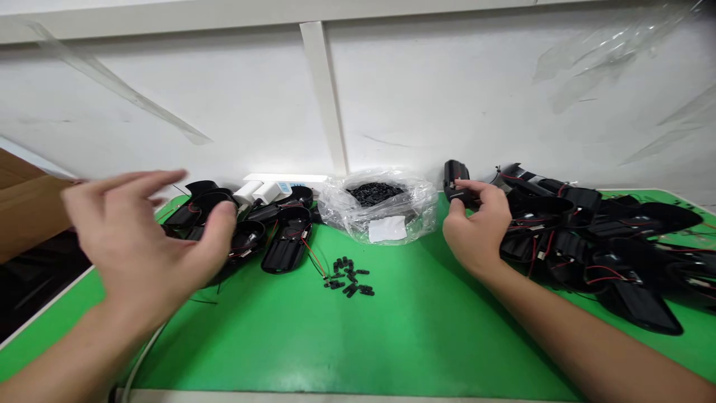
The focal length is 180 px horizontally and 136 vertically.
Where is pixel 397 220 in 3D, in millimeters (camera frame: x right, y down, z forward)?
(64, 45, 316)

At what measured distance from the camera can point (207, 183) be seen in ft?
1.220

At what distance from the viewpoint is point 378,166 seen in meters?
0.375

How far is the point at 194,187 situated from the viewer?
373 mm

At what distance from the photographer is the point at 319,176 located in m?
0.380

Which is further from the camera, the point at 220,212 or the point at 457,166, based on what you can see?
the point at 457,166

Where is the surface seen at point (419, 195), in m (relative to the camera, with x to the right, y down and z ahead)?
(0.108, -0.016, 0.333)

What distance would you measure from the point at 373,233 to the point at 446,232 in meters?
0.121

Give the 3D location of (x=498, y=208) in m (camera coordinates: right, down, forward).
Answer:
(0.167, 0.011, 0.216)

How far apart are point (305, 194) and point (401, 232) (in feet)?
0.721

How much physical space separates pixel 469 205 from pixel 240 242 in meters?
0.381

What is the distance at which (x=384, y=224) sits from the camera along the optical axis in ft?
1.018

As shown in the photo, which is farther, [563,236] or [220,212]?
[563,236]

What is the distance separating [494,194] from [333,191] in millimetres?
243

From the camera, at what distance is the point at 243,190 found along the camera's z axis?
0.347 meters

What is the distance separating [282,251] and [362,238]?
5.14 inches

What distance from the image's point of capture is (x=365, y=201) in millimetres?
348

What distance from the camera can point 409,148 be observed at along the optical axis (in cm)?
34.1

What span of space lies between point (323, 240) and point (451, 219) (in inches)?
8.36

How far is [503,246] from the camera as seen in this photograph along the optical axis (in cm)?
27.2
